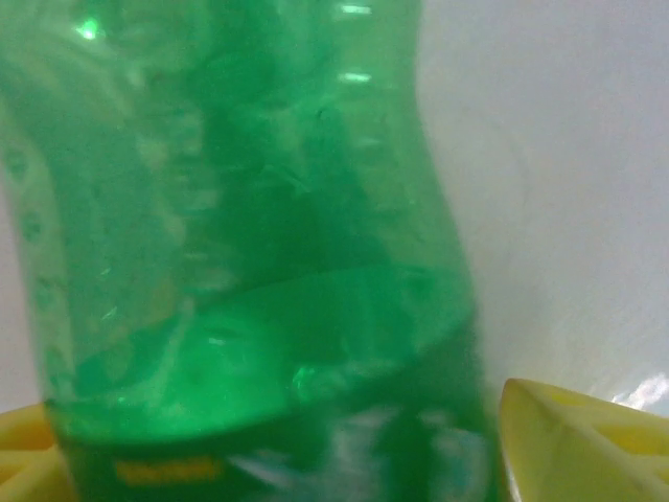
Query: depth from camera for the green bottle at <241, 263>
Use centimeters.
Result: 9.1 centimeters
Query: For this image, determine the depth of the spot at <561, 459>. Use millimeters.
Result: 69 millimeters
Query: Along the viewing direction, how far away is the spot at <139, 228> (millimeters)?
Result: 92 millimeters
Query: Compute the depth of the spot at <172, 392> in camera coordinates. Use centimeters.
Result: 8.9 centimeters
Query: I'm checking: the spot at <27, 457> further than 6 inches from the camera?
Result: no
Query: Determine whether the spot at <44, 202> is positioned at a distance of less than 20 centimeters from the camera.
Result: yes
